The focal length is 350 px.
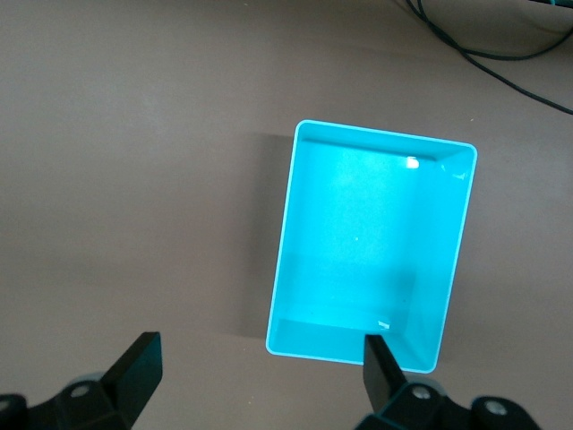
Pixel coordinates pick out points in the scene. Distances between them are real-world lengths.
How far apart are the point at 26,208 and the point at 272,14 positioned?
0.50m

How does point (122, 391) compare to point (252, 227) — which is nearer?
point (122, 391)

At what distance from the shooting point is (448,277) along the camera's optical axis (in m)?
0.47

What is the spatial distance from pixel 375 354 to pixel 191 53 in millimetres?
540

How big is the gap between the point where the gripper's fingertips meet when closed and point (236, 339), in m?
0.45

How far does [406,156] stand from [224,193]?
0.30 m

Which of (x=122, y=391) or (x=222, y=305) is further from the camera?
(x=222, y=305)

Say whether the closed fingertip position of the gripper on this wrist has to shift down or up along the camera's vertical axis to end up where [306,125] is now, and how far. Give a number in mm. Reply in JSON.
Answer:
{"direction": "up", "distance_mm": 176}

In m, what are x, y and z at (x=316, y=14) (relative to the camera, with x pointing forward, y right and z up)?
(0.531, 0.043, 0.311)

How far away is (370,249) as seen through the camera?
565 millimetres

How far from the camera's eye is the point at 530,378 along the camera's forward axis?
0.59 m

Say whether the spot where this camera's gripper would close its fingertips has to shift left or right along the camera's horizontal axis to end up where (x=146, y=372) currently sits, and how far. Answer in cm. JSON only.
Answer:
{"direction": "left", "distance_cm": 4.5}

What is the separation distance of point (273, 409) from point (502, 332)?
412 millimetres

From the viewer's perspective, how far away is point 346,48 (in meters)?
0.54

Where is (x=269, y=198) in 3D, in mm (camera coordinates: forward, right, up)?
(557, -30, 29)

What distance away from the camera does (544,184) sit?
0.56 m

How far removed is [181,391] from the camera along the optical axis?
58.7 cm

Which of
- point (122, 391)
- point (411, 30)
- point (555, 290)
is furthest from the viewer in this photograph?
point (555, 290)

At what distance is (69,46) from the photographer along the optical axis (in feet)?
1.75

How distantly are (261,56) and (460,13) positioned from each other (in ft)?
1.04

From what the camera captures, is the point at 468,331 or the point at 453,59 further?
the point at 468,331

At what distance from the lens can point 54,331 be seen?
0.58 meters

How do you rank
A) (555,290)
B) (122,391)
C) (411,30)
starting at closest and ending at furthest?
(122,391) → (411,30) → (555,290)

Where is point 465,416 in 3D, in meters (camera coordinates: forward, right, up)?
(0.101, 0.052, -0.059)

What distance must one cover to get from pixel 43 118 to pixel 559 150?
0.83m

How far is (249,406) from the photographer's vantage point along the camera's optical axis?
0.59 meters

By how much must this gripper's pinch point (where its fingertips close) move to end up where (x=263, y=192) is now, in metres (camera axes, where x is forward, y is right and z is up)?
(0.392, -0.029, 0.099)
